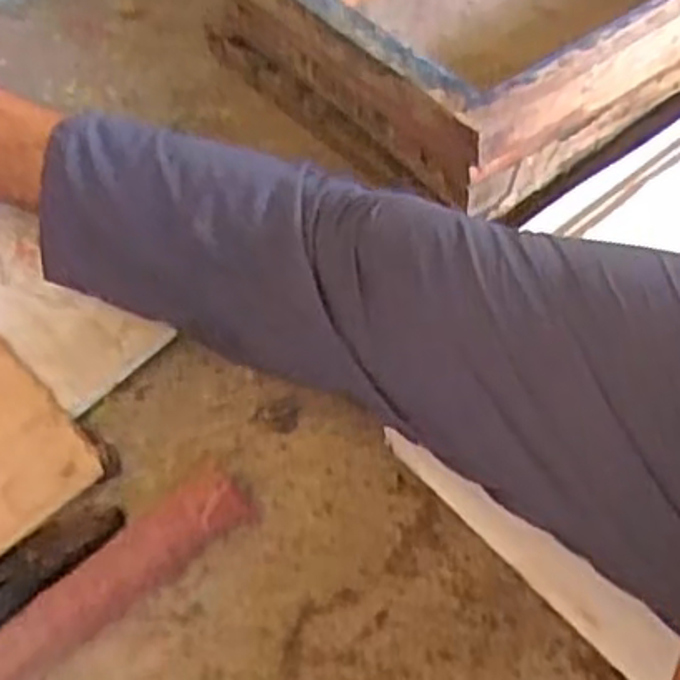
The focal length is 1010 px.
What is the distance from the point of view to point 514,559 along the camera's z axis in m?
0.628

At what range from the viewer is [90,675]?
26.33 inches

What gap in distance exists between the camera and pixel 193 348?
77.4 cm

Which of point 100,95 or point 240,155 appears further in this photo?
point 100,95

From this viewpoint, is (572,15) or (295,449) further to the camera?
(572,15)

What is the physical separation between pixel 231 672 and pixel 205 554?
0.265 ft

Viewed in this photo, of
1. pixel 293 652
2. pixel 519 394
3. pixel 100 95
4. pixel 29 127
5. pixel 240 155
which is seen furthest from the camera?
pixel 100 95

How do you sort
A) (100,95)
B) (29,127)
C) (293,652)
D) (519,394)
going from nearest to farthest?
1. (519,394)
2. (293,652)
3. (29,127)
4. (100,95)

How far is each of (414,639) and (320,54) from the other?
46.3 centimetres

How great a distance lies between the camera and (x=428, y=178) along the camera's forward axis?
0.836m

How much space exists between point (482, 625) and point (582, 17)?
0.654 meters

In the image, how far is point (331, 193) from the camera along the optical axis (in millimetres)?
665

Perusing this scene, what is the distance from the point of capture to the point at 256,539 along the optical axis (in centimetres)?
71.5

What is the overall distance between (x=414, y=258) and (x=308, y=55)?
322 millimetres

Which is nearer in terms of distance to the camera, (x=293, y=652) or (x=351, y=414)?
(x=293, y=652)

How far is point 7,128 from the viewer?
0.794 meters

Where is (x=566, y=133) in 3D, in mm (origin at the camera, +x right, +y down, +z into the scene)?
(179, -164, 783)

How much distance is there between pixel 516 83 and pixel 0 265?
1.397ft

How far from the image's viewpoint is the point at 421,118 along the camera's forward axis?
2.469 ft

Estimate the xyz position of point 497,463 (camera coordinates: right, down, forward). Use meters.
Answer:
(0.090, 0.070, 0.575)

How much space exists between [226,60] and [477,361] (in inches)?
20.19

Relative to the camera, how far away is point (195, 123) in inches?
37.63

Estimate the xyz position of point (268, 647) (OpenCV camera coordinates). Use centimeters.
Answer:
(-4.2, 19.3, 66.5)
